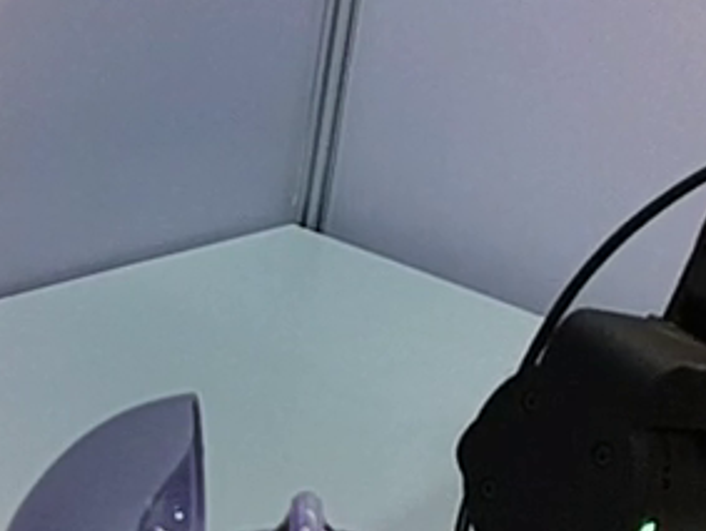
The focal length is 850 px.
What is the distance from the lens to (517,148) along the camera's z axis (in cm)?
94.2

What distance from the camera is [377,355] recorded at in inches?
29.14

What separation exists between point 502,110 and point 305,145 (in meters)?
0.261

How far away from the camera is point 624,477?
0.192 metres

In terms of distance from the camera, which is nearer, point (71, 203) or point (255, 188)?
point (71, 203)

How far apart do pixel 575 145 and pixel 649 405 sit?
29.56 inches

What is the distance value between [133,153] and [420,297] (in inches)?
13.04

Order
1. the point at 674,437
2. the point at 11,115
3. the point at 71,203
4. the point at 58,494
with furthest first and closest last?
the point at 71,203, the point at 11,115, the point at 674,437, the point at 58,494

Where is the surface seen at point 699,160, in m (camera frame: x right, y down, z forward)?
(0.361, -0.110, 0.830)

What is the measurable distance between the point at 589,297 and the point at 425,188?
23.9 centimetres

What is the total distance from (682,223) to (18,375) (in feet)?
2.167

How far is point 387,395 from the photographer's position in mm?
674

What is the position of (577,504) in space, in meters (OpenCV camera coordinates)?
(0.056, 0.059, 0.200)

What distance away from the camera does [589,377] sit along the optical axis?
0.205 meters

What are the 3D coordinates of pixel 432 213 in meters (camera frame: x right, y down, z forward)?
(0.096, -0.063, 1.018)

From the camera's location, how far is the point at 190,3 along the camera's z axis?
81.6 cm

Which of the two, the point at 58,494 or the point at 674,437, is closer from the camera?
the point at 58,494

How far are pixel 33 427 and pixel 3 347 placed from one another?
119 millimetres

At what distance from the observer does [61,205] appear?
75.6cm

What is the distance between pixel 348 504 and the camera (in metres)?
0.521

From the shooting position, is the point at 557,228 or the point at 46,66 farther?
the point at 557,228

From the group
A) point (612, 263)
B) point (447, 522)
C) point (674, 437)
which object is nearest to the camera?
point (674, 437)

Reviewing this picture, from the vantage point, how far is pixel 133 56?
0.771 m
